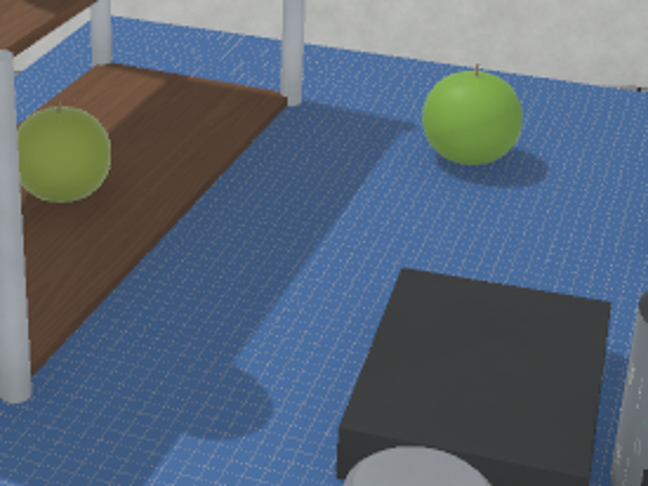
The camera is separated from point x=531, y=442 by 79.5 cm.
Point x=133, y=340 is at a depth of 92.6 cm.
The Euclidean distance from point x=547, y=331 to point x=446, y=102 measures 30.1 cm.
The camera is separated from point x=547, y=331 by 89.5 cm.
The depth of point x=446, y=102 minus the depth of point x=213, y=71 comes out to -19.3 cm.
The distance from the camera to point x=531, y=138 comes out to 123.3 cm.
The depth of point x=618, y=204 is 113.1 cm.
